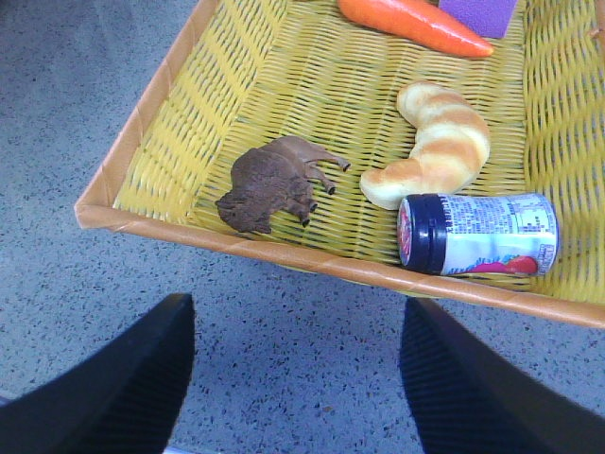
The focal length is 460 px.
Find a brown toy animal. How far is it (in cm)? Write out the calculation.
Pixel: (271, 174)
Edge pixels: (235, 161), (314, 209)
Size in the image = √((314 - 235)² + (209 - 161)²) = 92 px
Physical size ≈ 5.9 cm
Depth = focal length × physical size / size in the image = 460 × 5.9 / 92 = 29.5 cm
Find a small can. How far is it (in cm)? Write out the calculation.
Pixel: (448, 234)
Edge pixels: (477, 197), (477, 271)
Size in the image = 271 - 197 = 74 px
Physical size ≈ 4.3 cm
Depth = focal length × physical size / size in the image = 460 × 4.3 / 74 = 26.7 cm
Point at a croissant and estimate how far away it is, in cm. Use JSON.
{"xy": [450, 151], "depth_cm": 29.6}
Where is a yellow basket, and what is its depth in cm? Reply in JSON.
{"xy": [255, 71], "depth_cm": 37.4}
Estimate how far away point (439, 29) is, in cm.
38.4
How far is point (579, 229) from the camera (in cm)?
27.0
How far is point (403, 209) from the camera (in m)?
0.281
